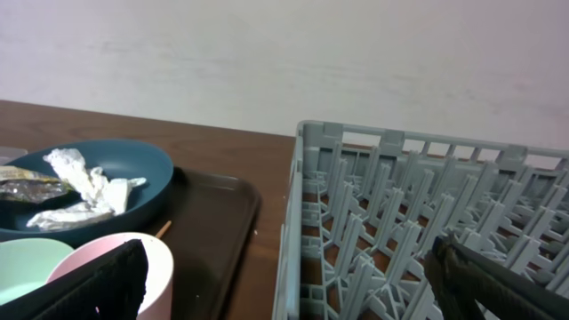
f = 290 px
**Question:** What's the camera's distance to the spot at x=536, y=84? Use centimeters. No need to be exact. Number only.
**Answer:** 54

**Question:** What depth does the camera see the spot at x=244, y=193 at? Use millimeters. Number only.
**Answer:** 424

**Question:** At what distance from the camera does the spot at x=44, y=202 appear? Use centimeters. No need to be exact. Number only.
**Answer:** 33

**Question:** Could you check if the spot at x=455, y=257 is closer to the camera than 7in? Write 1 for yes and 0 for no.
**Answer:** 1

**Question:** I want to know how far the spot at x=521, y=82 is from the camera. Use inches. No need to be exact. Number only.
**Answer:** 21

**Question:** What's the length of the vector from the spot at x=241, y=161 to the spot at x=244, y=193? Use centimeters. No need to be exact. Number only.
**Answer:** 10

